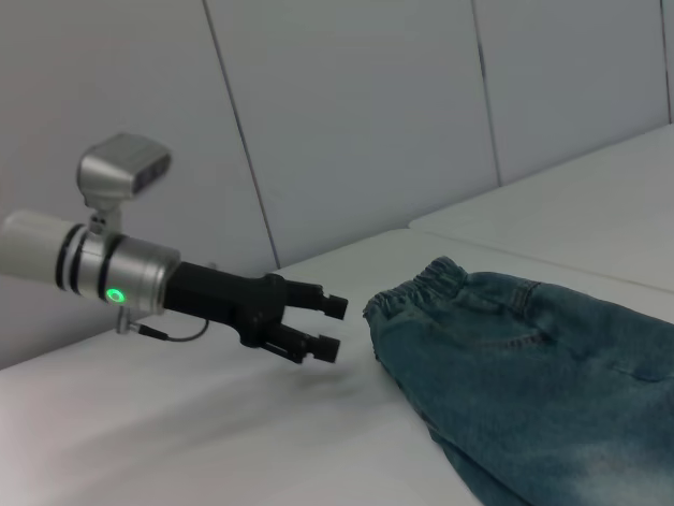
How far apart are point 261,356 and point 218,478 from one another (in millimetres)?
196

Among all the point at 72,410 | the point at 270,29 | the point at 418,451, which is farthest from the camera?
the point at 270,29

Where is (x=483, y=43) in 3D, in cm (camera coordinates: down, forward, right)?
(-31.9, 99.8, 22.4)

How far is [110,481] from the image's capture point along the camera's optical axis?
501 mm

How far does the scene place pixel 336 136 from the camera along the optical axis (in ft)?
3.034

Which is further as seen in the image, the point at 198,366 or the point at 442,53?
the point at 442,53

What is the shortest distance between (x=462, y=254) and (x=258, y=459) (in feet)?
1.378

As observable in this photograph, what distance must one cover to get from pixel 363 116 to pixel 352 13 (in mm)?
138

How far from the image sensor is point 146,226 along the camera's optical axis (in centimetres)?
84.0

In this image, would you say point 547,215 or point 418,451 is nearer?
point 418,451

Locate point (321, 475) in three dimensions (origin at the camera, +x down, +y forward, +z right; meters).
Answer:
(0.149, 0.438, -0.010)

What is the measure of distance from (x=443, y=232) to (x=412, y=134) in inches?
6.61

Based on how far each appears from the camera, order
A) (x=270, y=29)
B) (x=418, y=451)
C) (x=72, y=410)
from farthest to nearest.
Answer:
1. (x=270, y=29)
2. (x=72, y=410)
3. (x=418, y=451)

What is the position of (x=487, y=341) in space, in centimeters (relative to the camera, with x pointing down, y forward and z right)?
(7.5, 55.2, 12.8)

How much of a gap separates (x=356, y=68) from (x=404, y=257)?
27.9cm

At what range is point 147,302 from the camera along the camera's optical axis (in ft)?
1.558

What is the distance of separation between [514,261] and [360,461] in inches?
14.76

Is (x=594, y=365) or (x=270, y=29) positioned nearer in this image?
(x=594, y=365)

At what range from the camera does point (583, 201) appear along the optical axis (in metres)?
0.896

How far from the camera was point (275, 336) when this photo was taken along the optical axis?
492 millimetres

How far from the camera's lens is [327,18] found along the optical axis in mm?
878

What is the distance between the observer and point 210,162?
85.5cm

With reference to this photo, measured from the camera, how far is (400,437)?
456 mm
